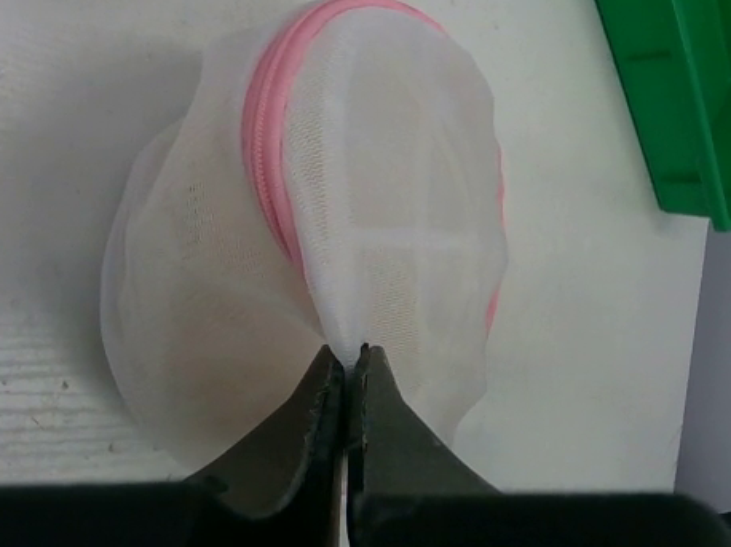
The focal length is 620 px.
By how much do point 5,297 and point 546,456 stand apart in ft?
1.278

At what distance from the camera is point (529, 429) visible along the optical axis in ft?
1.486

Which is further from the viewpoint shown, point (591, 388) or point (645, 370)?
point (645, 370)

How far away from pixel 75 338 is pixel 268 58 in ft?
0.466

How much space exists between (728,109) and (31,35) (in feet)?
2.156

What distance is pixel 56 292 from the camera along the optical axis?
227 millimetres

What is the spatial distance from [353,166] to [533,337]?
324mm

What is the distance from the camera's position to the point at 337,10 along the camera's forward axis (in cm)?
15.4

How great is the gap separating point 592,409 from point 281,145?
17.98 inches

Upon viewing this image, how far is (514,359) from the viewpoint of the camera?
0.430 m

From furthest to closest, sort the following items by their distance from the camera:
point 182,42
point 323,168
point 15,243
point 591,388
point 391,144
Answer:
point 591,388 > point 182,42 > point 15,243 > point 391,144 > point 323,168

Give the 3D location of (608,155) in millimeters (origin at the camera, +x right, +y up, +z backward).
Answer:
(198, 96, -492)

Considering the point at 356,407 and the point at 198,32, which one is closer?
the point at 356,407

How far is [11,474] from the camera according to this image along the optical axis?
0.737 feet

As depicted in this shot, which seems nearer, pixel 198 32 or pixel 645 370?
pixel 198 32

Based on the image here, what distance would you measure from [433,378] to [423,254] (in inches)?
1.39

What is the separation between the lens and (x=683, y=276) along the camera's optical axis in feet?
2.053

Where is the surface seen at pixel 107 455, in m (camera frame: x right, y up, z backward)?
(-0.100, -0.070, -0.247)

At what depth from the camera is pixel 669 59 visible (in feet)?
1.455

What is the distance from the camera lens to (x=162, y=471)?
26.2 cm

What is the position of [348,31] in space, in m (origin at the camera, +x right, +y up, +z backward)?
(-0.004, 0.061, -0.155)

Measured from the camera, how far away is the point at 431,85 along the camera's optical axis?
0.181 m

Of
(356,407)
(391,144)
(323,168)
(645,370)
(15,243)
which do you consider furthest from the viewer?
(645,370)
